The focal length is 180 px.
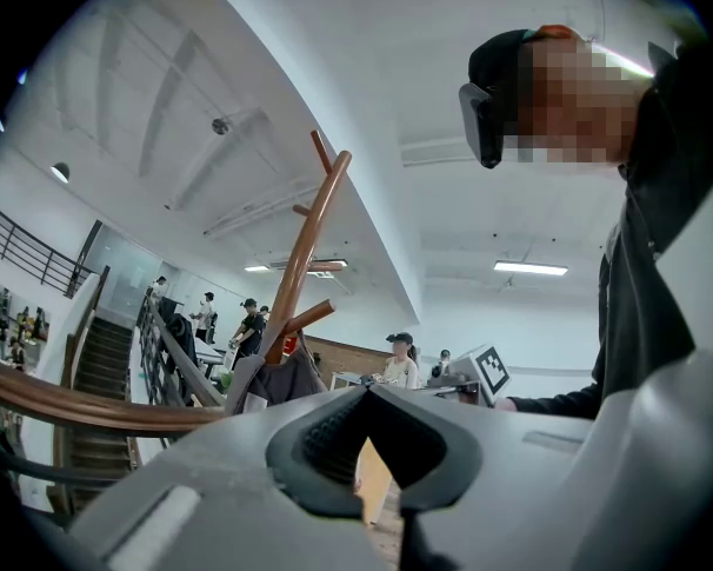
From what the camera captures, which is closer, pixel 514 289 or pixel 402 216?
pixel 402 216

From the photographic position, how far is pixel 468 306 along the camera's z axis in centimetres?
363.3

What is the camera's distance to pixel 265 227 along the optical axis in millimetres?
3802

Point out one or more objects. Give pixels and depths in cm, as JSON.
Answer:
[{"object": "tall brown wooden coat rack", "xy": [315, 225], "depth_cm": 28.6}]

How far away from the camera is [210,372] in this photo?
167.7cm

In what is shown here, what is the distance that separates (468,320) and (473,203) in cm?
252.2

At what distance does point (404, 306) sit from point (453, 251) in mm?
1539

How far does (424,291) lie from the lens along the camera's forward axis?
4.15m

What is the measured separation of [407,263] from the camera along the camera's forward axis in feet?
7.56

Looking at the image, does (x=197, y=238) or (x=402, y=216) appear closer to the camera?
(x=402, y=216)

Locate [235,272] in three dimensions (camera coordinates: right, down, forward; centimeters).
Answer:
(-408.4, -46.8, 539.8)

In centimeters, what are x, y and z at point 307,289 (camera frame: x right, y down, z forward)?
(-154.7, 10.7, 553.5)

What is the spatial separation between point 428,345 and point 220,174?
216.80 inches

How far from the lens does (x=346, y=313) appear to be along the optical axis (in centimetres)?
483.3

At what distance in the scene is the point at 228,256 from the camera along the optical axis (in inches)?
205.21

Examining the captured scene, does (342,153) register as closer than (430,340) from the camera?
Yes

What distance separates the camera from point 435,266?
12.370 feet

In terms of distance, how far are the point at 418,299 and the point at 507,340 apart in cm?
227.2
